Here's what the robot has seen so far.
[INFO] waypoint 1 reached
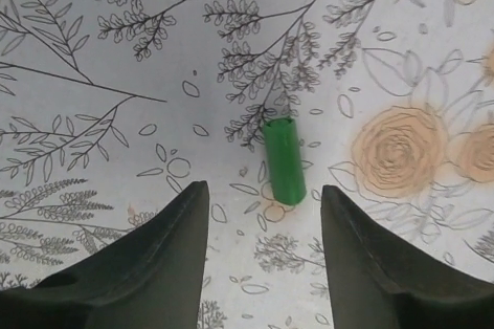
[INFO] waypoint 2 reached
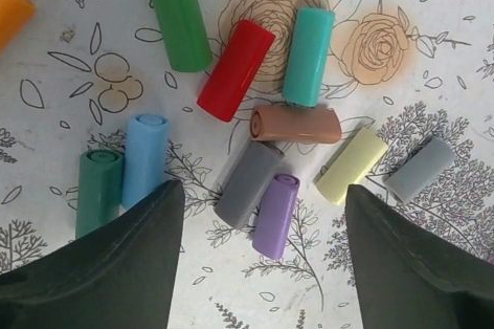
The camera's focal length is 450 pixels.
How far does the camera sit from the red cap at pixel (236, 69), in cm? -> ~13.5 centimeters
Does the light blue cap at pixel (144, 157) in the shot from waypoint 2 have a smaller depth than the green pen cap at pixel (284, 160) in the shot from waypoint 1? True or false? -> true
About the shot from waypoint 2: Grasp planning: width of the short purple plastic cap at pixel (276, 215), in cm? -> ~1.2 centimeters
